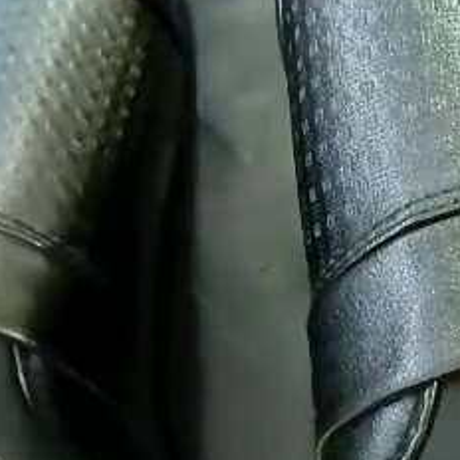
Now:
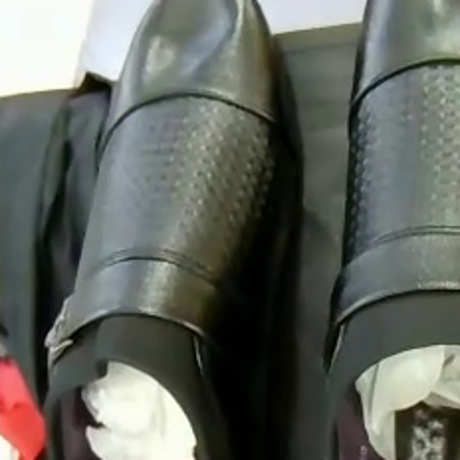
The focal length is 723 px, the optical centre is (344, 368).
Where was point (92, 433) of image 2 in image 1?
out of view
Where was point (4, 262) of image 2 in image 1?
out of view
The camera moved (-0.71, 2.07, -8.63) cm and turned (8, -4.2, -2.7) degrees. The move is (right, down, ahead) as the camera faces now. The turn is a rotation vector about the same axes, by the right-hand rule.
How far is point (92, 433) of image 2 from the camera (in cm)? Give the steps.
In image 1: out of view, so can't triangulate
Estimated depth ≈ 26.8 cm
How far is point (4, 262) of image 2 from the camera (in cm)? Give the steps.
In image 1: out of view, so can't triangulate
Estimated depth ≈ 69.5 cm
